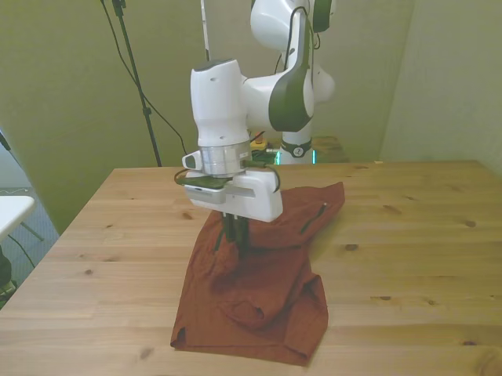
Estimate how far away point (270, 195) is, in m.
0.473
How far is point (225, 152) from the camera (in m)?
0.481
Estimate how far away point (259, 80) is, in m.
0.526
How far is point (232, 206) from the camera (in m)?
0.529
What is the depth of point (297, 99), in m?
0.487
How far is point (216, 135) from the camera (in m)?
0.477
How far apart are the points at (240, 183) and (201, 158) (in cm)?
7.6
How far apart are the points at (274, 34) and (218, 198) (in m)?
0.345
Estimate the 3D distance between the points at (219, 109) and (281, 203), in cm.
17.5
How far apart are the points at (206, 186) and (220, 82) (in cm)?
19.0
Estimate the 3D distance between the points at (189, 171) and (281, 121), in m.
0.192
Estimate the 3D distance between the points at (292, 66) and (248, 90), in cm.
8.7
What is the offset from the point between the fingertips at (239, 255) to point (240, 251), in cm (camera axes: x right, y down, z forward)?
0.2, -1.1, -1.6
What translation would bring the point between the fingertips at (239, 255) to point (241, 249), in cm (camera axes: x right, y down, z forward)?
0.5, -1.5, -1.5
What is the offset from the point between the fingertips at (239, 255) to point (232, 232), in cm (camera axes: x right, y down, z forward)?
-1.2, -4.8, -2.5
